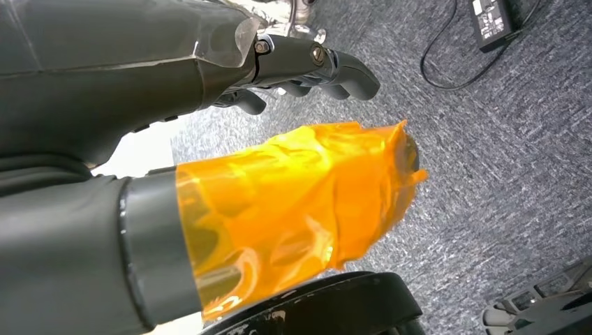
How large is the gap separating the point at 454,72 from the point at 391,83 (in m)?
0.134

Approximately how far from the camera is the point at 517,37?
485 mm

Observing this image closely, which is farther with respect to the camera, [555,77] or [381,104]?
[381,104]

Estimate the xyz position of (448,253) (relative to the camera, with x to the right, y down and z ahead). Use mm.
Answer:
(265, 154, 521)

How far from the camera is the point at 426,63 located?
60.3cm

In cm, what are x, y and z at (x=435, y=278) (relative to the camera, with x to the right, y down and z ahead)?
(24.8, 20.1, 53.2)

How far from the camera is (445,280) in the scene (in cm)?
51.9

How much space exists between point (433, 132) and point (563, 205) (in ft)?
0.743

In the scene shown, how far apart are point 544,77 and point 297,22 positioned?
62.4cm

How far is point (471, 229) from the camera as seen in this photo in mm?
499

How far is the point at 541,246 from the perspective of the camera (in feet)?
1.407

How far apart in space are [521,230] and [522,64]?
261 mm

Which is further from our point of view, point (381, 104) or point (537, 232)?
point (381, 104)

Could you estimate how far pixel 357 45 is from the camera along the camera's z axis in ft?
2.479

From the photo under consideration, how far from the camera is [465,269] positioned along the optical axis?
1.630 ft

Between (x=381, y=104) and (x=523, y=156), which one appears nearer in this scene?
(x=523, y=156)

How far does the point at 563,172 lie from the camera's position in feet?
1.382

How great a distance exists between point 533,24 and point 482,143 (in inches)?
7.80

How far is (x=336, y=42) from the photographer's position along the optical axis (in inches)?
32.00

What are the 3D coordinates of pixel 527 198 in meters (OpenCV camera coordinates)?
(0.347, 0.050, 0.448)

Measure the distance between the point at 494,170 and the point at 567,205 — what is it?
0.332 ft
